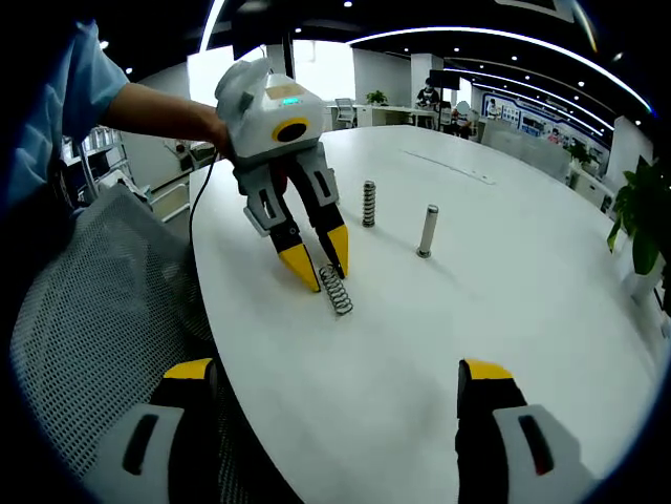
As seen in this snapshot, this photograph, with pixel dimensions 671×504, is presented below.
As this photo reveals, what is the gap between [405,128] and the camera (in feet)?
3.235

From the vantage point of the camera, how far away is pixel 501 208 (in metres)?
0.318

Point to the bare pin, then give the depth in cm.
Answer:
(426,232), 21.4 cm

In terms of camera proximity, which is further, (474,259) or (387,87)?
(387,87)

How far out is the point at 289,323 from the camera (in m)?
0.176

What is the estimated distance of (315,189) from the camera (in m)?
0.188

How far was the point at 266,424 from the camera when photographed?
113 millimetres

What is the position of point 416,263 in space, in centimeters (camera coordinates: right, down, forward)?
(8.2, 0.3, 22.4)

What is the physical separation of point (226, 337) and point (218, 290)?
62 millimetres

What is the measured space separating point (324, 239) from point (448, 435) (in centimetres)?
19.0

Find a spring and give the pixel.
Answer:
(369,204)

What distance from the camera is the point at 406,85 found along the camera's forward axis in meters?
4.505

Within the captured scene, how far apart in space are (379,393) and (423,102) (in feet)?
15.380

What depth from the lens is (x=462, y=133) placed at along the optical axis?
325.3 centimetres

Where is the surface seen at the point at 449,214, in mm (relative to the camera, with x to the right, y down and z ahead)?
(165, -69, 298)

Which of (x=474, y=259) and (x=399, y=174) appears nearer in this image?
(x=474, y=259)

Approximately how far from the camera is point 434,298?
0.614ft

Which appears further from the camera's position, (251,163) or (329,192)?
(329,192)

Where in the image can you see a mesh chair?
[94,315]

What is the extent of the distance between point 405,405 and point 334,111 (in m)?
4.996
